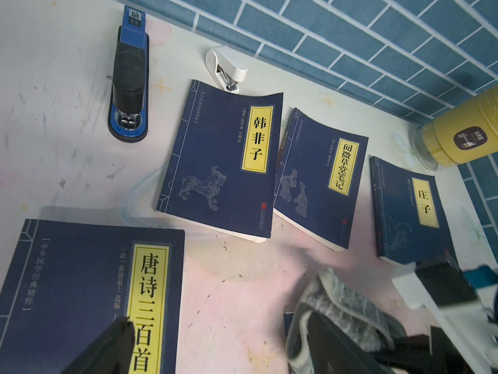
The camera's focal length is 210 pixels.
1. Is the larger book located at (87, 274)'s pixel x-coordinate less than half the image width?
yes
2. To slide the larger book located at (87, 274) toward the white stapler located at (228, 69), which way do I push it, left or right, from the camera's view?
right
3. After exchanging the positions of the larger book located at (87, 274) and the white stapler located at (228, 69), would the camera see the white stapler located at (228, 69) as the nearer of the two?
yes
